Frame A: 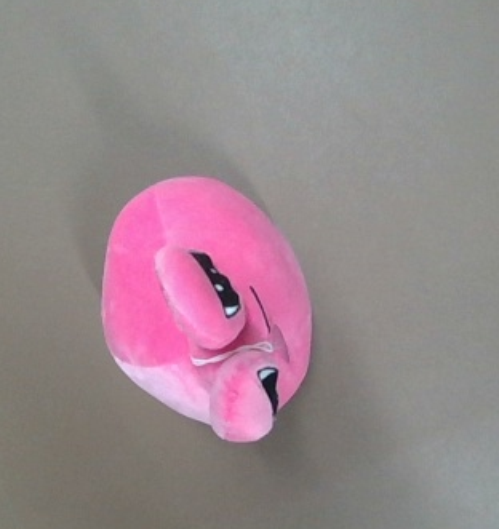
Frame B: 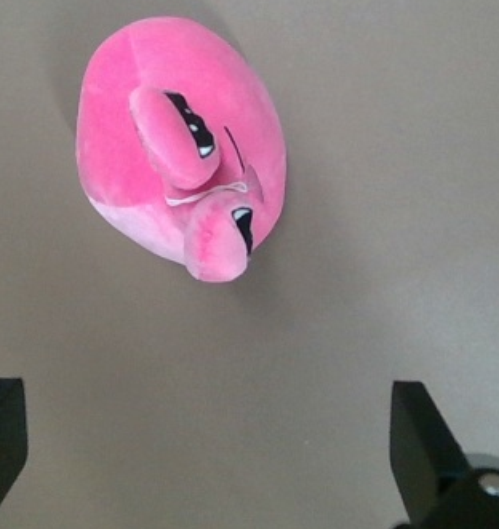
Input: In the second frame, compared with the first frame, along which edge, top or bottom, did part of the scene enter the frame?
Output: bottom
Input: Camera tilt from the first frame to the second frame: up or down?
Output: down
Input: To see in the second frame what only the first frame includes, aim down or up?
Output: up
